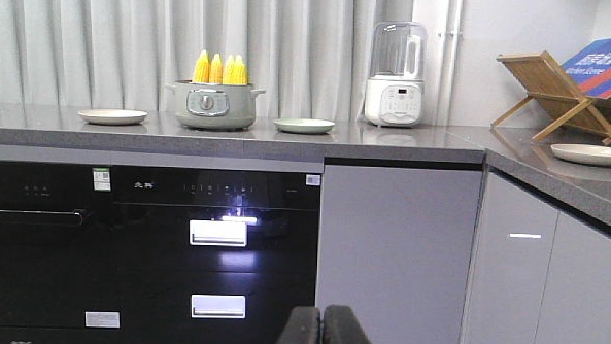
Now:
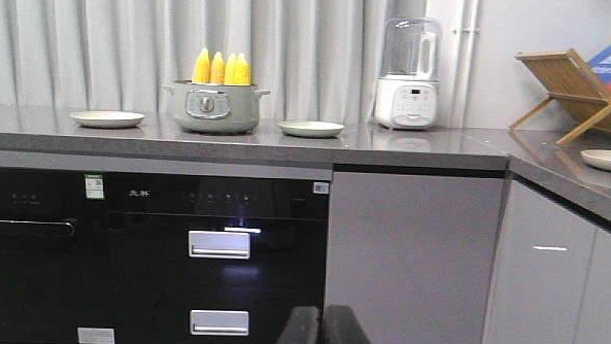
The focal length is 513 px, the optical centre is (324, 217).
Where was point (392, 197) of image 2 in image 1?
[378, 188]
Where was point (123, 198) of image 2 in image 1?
[128, 190]
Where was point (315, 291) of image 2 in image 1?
[307, 277]
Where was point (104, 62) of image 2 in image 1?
[107, 63]
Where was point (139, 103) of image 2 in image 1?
[140, 102]
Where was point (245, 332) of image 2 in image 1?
[242, 315]
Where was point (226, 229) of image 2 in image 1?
[224, 218]
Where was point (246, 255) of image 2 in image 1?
[243, 243]
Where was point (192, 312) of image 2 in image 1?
[192, 297]
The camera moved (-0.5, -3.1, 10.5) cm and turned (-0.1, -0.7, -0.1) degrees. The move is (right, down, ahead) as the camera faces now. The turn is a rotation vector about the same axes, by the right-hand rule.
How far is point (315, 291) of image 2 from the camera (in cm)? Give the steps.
Same point in image 1: (307, 277)
Lens distortion: small
With the camera's turn undone = (307, 277) rotated by (0.1, 0.7, 0.1) degrees = (313, 276)
Shift in y = 276 - 291 = -15 px
Pixels from centre = 276 - 217 = 59 px
Depth = (focal length * move down - pixels from centre * move ahead) / shift = (513 * (-3.1) - 59 * 10.5) / (-15) = (-1590.3 - 619.5) / (-15) = -2209.8 / (-15) = 147.3 cm
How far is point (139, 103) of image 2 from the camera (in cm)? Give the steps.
Same point in image 1: (140, 102)
Lens distortion: small
With the camera's turn undone = (140, 102) rotated by (0.1, 0.7, 0.1) degrees = (147, 101)
Shift in x = 147 - 139 = 8 px, too small to triangulate
Estimated depth ~ 187.4 cm
